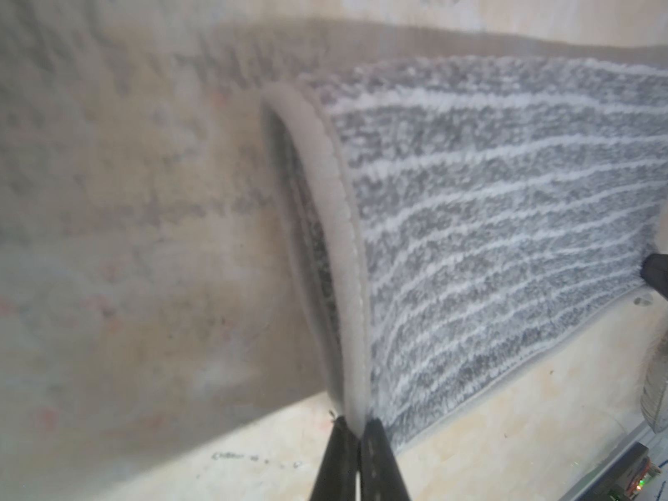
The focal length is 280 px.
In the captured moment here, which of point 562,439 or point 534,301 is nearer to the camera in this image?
point 534,301

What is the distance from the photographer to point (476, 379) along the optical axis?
0.376ft

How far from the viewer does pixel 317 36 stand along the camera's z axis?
70mm

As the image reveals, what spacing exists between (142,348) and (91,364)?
1.0cm

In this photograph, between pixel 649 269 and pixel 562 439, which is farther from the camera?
pixel 562 439

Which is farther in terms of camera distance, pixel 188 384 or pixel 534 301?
pixel 534 301

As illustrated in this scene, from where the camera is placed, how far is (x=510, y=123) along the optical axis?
8.0 cm

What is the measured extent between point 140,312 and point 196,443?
0.043 metres

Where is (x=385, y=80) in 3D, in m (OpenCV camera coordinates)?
(0.011, -0.035, 0.062)

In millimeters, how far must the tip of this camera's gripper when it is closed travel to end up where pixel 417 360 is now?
30

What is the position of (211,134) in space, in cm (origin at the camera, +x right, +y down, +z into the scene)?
(-2.8, -2.5, 6.7)

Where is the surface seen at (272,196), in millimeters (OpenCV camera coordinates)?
(-16, -13, 76)

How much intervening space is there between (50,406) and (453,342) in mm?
115

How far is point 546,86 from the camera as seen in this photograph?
0.277 ft

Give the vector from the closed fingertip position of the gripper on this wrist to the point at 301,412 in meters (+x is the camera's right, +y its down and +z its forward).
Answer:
(-0.015, 0.002, 0.004)

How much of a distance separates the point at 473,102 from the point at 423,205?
0.028 m

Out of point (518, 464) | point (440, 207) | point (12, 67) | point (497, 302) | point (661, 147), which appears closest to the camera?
point (12, 67)

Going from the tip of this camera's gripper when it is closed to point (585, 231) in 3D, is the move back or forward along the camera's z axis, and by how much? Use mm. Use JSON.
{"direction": "forward", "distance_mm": 23}

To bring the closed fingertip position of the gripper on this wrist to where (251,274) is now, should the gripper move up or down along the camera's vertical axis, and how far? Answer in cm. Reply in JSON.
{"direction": "up", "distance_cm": 4.6}

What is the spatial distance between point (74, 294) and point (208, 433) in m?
0.052

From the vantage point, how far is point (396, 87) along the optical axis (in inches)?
2.45

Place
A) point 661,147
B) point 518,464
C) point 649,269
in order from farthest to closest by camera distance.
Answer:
point 518,464, point 649,269, point 661,147

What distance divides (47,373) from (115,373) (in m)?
0.012

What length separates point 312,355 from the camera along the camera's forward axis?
9.5 cm

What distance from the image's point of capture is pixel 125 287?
0.221 ft

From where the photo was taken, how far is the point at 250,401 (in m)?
0.089

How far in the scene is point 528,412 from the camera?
0.594ft
